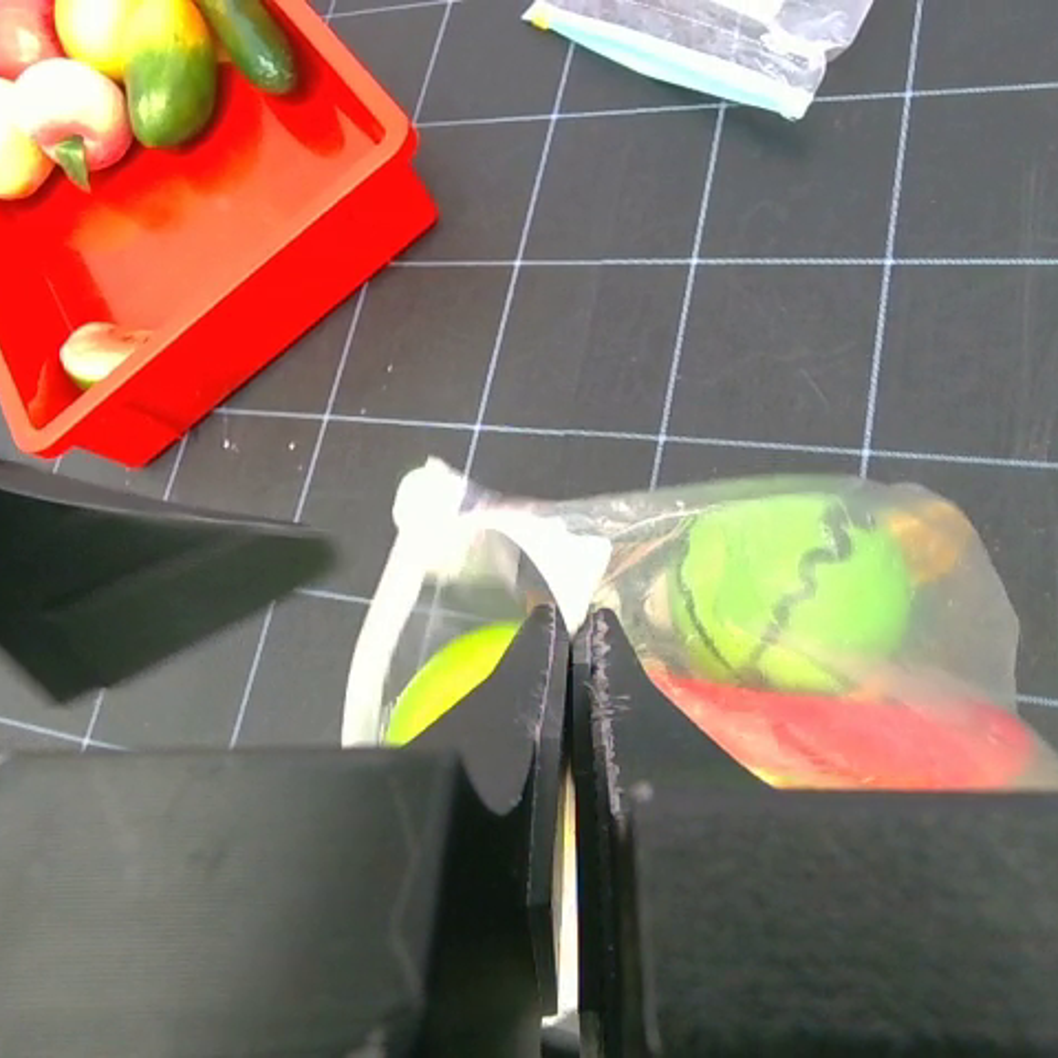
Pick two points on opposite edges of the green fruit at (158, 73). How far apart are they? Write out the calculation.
True span ≈ 6.1 cm
Opposite edges: (126, 75), (216, 71)
Span in pixels = √((216 - 126)² + (75 - 71)²) = 90 px
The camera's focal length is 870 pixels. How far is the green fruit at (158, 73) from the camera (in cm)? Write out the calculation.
Depth = focal length · true span / span in pixels = 870 · 6.1 / 90 = 59.0 cm
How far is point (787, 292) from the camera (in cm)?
46.2
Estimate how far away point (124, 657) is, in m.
0.211
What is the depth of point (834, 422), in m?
0.433
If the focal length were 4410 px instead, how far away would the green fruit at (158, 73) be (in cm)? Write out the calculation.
Depth = focal length · true span / span in pixels = 4410 · 6.1 / 90 = 298.9 cm
